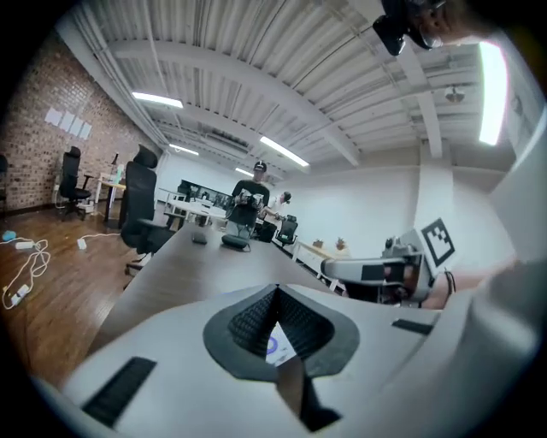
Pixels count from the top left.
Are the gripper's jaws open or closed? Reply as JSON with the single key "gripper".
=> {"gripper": "open"}
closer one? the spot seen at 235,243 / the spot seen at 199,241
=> Of the spot seen at 235,243 and the spot seen at 199,241, the shallower in depth is the spot seen at 199,241.
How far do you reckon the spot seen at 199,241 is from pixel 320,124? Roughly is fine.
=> The spot seen at 199,241 and pixel 320,124 sit about 241 centimetres from each other.
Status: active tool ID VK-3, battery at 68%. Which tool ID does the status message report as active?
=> VK-3
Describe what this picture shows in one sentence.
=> A wide-angle view from a gripper looks along a long dark table in an office with a brick wall, black office chairs, bright ceiling lights and people nearby.
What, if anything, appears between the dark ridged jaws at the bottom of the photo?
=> A white item with a bluish-purple mark
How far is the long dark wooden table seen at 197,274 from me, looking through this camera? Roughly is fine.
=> Seen from the camera, the long dark wooden table seen at 197,274 lies at a depth of 39 centimetres.
